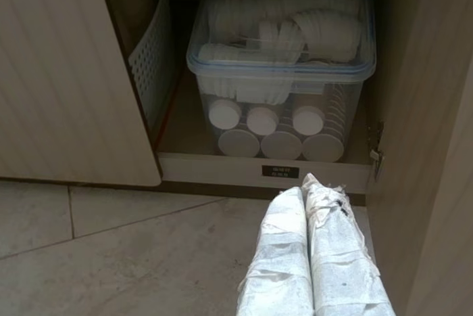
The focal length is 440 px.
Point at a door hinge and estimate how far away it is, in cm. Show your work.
Position in the image: (374, 130)
Edges: (375, 124), (376, 180)
Size in pixels = √((376 - 375)² + (180 - 124)²) = 56 px
Real size ≈ 9.9 cm
Distance = focal length × real size / size in pixels = 440 × 9.9 / 56 = 77.8 cm
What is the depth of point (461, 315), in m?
0.442
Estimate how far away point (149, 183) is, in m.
0.875
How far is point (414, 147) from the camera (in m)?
0.571
